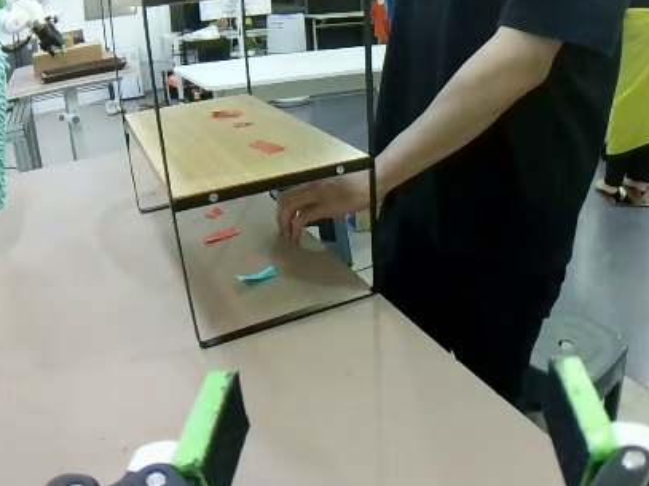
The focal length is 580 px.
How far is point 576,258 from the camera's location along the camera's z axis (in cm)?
233.4

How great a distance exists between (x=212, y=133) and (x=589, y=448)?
64.9 cm

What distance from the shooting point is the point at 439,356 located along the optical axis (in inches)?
21.08

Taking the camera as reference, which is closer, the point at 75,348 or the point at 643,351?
the point at 75,348

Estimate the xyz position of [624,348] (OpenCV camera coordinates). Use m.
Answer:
(0.709, 0.260, 1.223)

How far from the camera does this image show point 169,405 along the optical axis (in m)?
0.493

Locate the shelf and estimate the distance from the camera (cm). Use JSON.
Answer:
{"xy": [246, 150], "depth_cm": 61.5}

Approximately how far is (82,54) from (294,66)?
3.378ft

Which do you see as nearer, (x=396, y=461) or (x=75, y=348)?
(x=396, y=461)

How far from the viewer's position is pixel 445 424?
17.85 inches

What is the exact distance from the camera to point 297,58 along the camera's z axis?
243.5cm

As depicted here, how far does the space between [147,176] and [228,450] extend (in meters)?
1.000

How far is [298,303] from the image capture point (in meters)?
0.637

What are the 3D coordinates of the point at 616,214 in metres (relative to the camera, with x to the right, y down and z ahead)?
(1.519, -0.139, 2.723)

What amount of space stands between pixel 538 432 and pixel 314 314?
27.4 centimetres

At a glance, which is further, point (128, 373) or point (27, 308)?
point (27, 308)

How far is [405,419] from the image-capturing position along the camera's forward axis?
462mm

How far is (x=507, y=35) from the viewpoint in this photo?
54.6 cm
